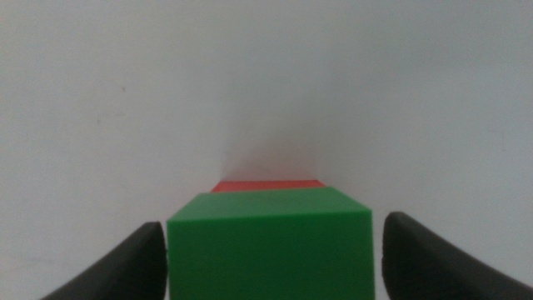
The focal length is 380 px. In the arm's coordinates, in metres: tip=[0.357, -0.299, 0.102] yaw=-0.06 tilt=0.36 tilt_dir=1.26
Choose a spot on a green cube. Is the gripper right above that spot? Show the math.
Green cube: pixel (275, 244)
Going straight down, the gripper lands at: (278, 248)
Gap right in the picture ≈ -0.004 m
Gap up in the picture ≈ 0.009 m
Picture right, in the arm's axes = (cos(yaw), sin(yaw)) = (cos(-0.06), sin(-0.06)) = (0.998, -0.060)
Picture up, in the arm's axes = (-sin(yaw), cos(yaw)) = (0.060, 0.998)
Move = gap right × picture right + gap up × picture up = -0.004 × (0.998, -0.060) + 0.009 × (0.060, 0.998) = (-0.003, 0.009) m
Target = tip + move = (0.357, -0.299) + (-0.003, 0.009) = (0.354, -0.290) m
Length of the move = √((-0.003)² + 0.009²) = 0.009 m
Lined up (within 0.02 m)? 0.009 < 0.02, so yes
